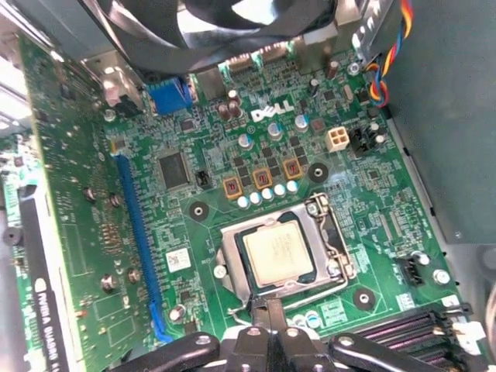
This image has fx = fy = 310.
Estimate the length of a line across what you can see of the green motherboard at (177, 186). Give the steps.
Real span ≈ 18.3 cm
Endpoints: (52, 206), (399, 151)
Span in pixels = sqrt((399 - 52)^2 + (206 - 151)^2) = 351 px
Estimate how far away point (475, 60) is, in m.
0.12
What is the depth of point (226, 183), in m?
0.18
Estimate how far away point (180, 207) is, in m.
0.19
